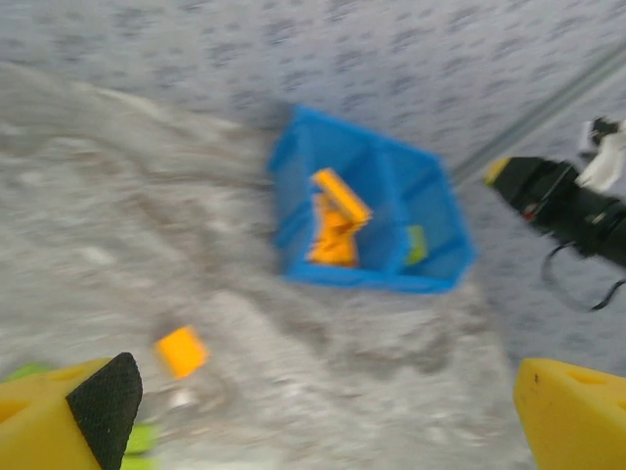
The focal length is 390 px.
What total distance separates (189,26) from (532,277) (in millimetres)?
740

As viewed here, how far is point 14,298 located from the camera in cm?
35.8

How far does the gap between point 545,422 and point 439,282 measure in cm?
56.2

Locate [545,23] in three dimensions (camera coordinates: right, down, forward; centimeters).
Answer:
(35.2, -32.9, 58.7)

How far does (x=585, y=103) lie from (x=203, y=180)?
2.298 ft

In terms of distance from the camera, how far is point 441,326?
25.94 inches

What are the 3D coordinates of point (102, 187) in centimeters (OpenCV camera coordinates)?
(-25.7, -5.7, 45.5)

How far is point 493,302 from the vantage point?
82.3cm

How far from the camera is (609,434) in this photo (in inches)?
2.48

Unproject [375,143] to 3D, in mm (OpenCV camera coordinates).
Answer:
(91, -147, 612)

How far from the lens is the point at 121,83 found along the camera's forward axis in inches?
21.24

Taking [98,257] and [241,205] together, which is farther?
[241,205]

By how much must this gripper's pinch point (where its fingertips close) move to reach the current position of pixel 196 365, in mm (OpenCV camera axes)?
(-125, 97, 294)

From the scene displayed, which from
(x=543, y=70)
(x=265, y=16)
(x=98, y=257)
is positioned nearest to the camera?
(x=98, y=257)

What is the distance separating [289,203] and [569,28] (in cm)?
53.0

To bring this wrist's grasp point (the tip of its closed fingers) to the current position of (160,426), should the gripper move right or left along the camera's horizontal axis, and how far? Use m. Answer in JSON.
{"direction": "left", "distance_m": 0.155}

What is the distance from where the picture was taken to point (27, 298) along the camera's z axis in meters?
0.364

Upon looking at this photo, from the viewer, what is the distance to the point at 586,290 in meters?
0.677

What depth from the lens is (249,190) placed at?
57.5 centimetres

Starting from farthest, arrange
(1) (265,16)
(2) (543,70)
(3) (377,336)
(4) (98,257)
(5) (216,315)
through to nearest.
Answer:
(2) (543,70), (3) (377,336), (1) (265,16), (5) (216,315), (4) (98,257)

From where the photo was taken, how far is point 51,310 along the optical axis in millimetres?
369

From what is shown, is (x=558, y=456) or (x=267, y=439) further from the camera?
(x=267, y=439)

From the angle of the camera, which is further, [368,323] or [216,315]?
[368,323]

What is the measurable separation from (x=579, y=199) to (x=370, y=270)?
0.950 feet

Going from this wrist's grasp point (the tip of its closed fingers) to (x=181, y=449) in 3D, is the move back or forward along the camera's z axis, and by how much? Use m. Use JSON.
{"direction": "forward", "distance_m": 0.279}

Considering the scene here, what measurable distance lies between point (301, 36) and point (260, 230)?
0.276 m

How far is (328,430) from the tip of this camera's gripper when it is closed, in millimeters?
420
